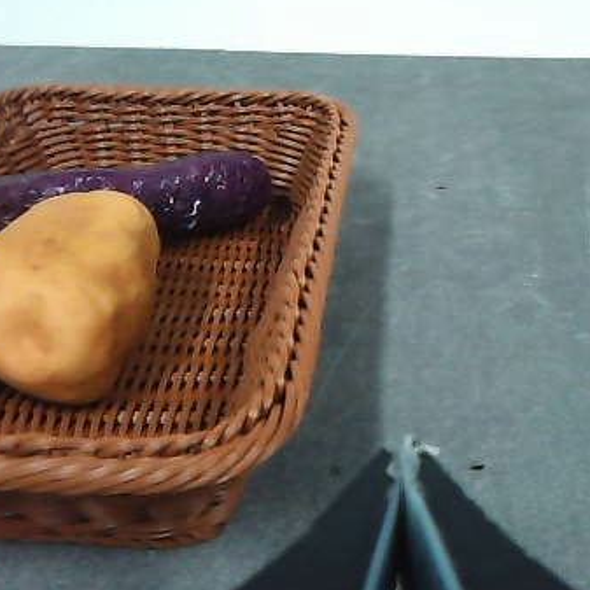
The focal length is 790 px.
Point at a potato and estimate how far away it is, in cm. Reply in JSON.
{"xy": [65, 293], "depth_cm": 26.8}
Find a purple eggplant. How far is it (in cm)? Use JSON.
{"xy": [209, 191], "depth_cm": 37.5}
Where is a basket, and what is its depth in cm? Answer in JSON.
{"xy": [149, 464], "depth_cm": 20.7}
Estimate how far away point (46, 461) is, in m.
0.208
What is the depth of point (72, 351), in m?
0.267
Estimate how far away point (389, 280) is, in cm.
40.1
